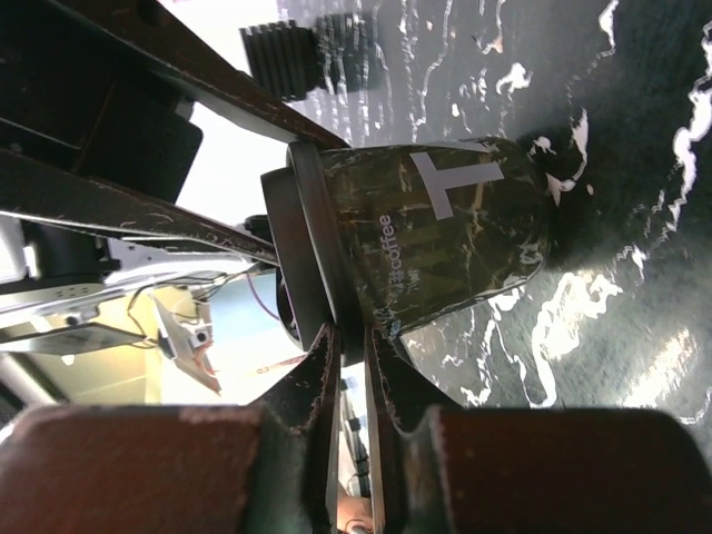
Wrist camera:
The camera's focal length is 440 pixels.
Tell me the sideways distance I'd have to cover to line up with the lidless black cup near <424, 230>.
0.023 m to the right

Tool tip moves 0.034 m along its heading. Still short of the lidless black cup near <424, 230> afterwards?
nope

